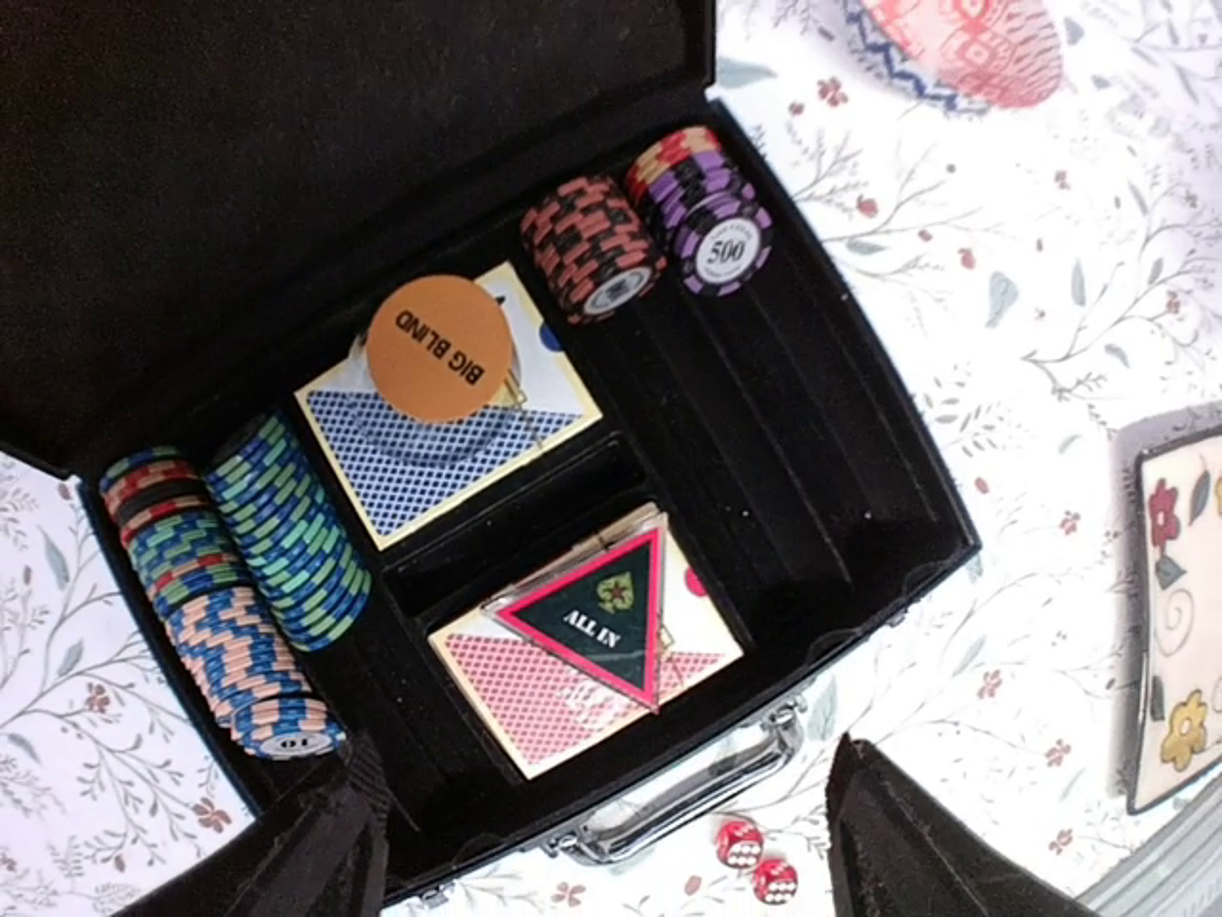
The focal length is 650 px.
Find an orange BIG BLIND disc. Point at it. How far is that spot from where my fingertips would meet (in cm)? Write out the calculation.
Where the fingertips would meet: pixel (607, 778), depth ≈ 9.4 cm
Orange BIG BLIND disc: pixel (440, 348), depth ≈ 20.4 cm
Forward = object depth - fingertip depth = 20.4 - 9.4 = 11.0 cm
Right of the fingertips ≈ -5.4 cm
Down from the fingertips ≈ -8.4 cm
Straight-line distance = √(forward² + right² + down²) = √(11.0² + (-5.4)² + (-8.4)²) = 14.9 cm
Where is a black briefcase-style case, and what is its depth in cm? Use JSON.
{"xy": [231, 172], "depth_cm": 15.7}
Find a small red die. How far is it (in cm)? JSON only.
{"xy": [739, 841], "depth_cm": 24.2}
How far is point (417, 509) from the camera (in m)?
0.21
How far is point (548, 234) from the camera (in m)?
0.21
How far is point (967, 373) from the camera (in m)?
0.26
